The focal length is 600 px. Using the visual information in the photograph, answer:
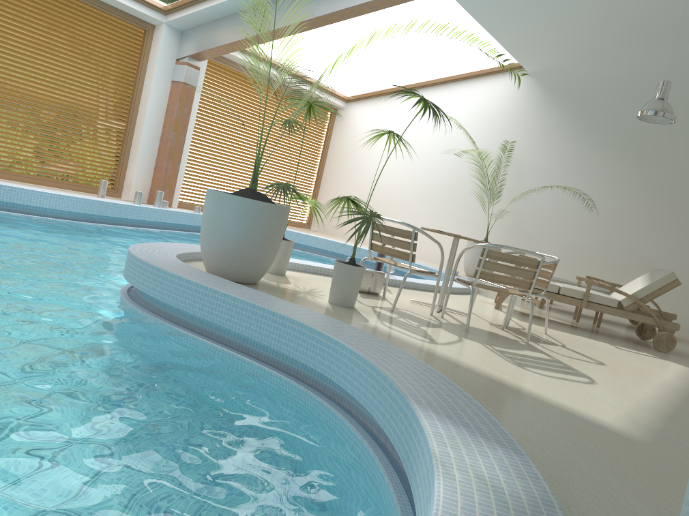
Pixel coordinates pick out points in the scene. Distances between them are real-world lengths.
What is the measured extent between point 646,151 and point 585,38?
2.26m

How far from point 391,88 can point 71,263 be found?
989cm

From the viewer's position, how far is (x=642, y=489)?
2.16 m

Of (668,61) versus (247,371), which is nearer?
(247,371)

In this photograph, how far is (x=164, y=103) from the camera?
1049cm

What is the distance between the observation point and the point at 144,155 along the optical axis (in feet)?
34.2

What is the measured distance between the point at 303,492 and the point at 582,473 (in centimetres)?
101

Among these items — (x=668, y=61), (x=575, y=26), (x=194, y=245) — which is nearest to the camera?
(x=194, y=245)

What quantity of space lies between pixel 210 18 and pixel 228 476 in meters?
9.30

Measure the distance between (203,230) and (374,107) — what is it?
1020cm

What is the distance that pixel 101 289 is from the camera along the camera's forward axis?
4493 millimetres

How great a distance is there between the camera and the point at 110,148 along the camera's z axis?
10.4 meters

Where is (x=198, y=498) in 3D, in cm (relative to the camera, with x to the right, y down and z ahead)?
(-46, 76, 192)

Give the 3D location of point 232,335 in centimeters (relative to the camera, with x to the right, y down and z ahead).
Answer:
(-69, 48, 375)

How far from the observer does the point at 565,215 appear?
11.4 metres

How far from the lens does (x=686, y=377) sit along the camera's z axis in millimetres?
5059

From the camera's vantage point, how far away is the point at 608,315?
9595 millimetres

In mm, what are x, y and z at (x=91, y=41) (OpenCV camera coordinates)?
(-4069, -3483, 9716)

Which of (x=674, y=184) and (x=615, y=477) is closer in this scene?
(x=615, y=477)

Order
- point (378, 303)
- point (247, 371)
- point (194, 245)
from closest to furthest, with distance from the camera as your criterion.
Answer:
point (247, 371), point (378, 303), point (194, 245)

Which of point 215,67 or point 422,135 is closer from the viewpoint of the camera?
point 215,67

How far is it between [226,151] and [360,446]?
10.6m

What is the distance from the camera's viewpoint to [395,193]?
1357 centimetres
